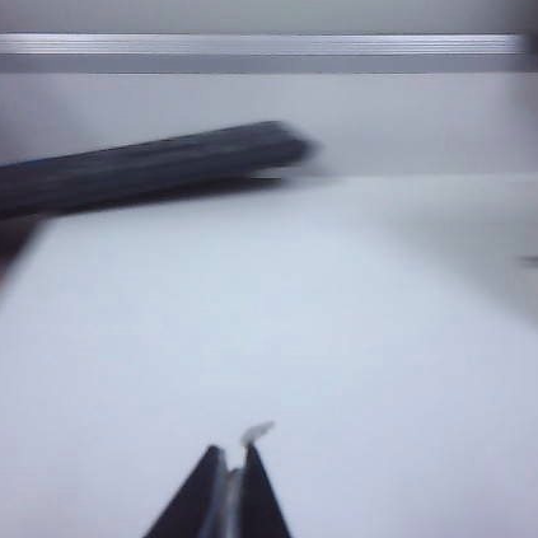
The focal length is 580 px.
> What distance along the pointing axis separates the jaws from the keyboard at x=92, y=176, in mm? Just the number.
347
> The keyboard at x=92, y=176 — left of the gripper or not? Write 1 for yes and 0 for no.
1
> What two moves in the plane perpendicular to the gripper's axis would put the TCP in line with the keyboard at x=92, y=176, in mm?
148 to the left, 98 down
